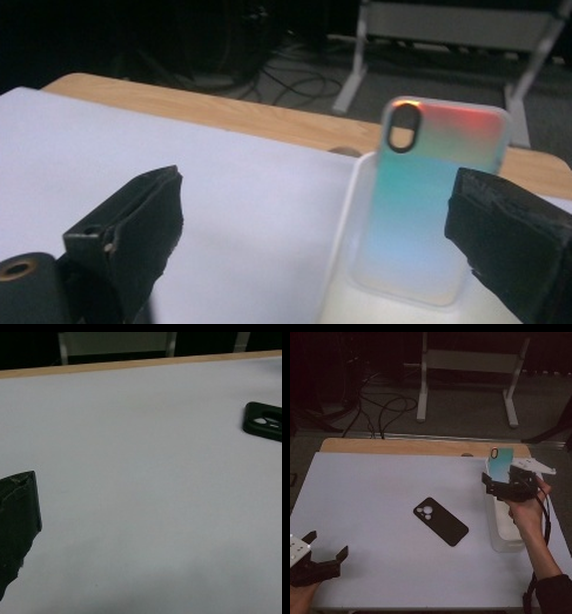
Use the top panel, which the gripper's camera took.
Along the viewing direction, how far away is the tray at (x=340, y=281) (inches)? Approx. 9.7in.
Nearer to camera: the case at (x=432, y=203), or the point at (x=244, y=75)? The case at (x=432, y=203).
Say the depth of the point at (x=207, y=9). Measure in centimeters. Approx. 136.0cm.
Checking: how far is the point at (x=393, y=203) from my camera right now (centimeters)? Approx. 22.2cm.
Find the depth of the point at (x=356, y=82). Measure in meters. Approx. 1.629m.
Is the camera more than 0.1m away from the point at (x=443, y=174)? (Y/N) Y.
